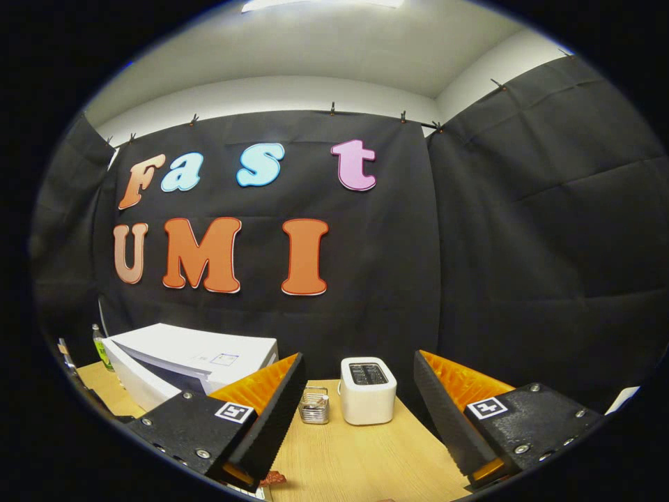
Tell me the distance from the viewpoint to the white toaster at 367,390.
14.6 inches
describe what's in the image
A fisheye view past two gripper fingers shows a wooden table with a toaster, a small metal rack, a big white box-like object and a bottle, in front of black curtains with letters reading "Fast UMI".
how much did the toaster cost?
Can't tell from the photo.
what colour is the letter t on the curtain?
The letter t is pinkish purple.
